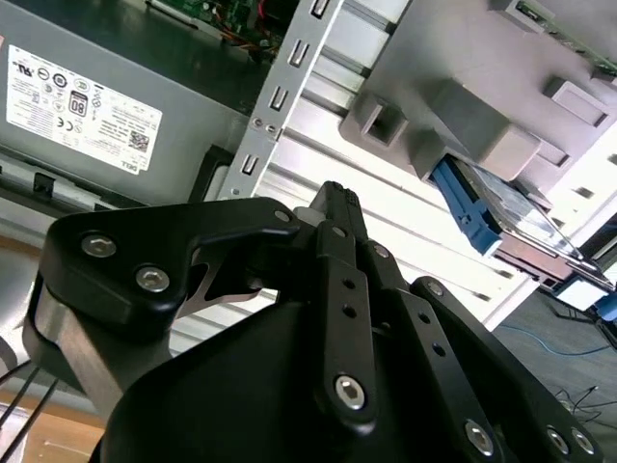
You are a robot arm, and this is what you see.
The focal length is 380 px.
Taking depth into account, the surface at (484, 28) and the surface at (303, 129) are 172 mm apart.
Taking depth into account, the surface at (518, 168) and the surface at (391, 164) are 159 mm apart.
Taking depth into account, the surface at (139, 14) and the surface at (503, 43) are 285 mm apart.
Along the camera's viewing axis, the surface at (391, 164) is 373 mm out.
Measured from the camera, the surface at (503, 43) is 311 mm away.
